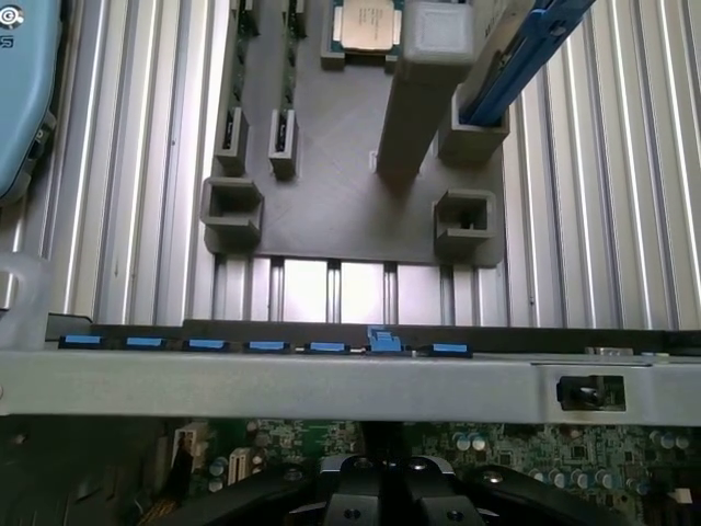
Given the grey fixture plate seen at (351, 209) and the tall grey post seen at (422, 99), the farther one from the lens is the grey fixture plate.
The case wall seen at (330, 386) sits 119 millimeters from the camera.
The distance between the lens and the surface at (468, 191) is 268 millimeters.
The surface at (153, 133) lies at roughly 316 millimeters from the camera.
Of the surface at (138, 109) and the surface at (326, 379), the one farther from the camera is the surface at (138, 109).
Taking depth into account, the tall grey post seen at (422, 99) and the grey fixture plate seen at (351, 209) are 110 millimeters apart.
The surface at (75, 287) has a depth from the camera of 291 millimeters.
